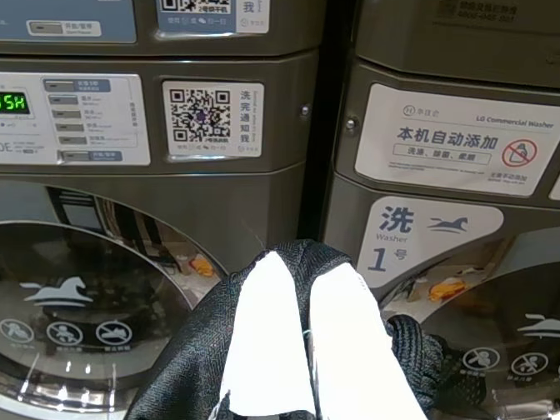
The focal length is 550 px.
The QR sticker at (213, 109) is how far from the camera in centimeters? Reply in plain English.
Its depth is about 55.4 cm.

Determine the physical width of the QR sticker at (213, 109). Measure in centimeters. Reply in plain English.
Just about 9.7 cm.

